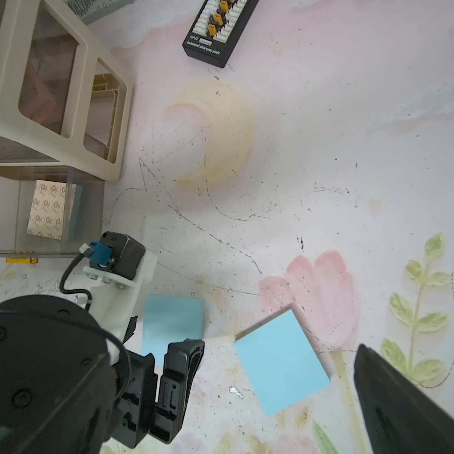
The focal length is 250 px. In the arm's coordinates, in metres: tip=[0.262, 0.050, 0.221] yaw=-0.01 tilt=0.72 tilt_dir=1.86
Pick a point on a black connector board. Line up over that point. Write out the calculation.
Black connector board: pixel (221, 19)
Where the gripper would land: (278, 311)
Offset right in the picture ≈ -0.064 m
Offset up in the picture ≈ 0.362 m
Picture right, in the arm's axes = (cos(yaw), sin(yaw)) = (cos(-0.01), sin(-0.01)) = (1.000, -0.010)
Picture up, in the arm's axes = (-sin(yaw), cos(yaw)) = (0.010, 1.000)
Move = offset right × picture right + offset up × picture up = -0.064 × (1.000, -0.010) + 0.362 × (0.010, 1.000) = (-0.060, 0.363) m
Goal = tip + move = (0.262, 0.050) + (-0.060, 0.363) = (0.202, 0.413) m
Length of the move = √((-0.060)² + 0.363²) = 0.368 m
Lined up before the move (within 0.02 m)? 0.368 ≥ 0.02, so no
